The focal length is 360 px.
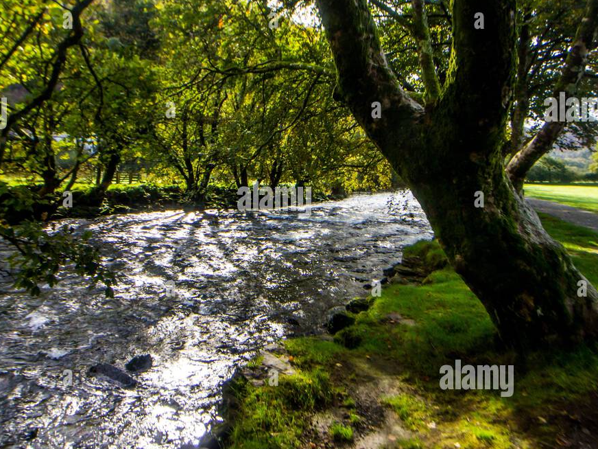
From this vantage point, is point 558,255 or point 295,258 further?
point 295,258

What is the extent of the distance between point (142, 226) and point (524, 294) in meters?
19.9

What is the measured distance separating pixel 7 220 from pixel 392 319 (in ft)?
22.1

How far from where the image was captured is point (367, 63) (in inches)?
200

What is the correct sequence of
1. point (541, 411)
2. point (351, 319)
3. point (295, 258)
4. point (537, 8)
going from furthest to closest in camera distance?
point (295, 258) → point (537, 8) → point (351, 319) → point (541, 411)

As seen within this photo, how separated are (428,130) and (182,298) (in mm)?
7934

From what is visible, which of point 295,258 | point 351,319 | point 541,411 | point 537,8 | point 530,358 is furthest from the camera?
point 295,258

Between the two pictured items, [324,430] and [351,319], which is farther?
[351,319]

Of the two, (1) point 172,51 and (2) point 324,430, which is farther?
(1) point 172,51

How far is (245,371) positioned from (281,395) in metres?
1.00

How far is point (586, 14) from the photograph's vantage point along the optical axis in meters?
6.72

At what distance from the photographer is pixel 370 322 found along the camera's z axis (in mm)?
7639

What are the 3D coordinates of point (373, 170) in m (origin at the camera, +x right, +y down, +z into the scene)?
(2.86, -2.09, 14.59)

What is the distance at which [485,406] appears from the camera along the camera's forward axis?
4.58 meters

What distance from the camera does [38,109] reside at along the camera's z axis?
343cm

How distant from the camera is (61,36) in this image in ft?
19.6

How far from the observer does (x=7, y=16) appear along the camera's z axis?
19.6 feet

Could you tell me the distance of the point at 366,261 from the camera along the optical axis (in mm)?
14386

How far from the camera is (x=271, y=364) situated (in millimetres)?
5990

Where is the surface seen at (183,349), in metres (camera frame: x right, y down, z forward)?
(-2.37, 2.54, 7.21)

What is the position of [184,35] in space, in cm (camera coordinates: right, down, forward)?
(-319, -518, 992)

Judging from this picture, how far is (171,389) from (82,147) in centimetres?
506

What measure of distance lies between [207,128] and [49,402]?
1823cm
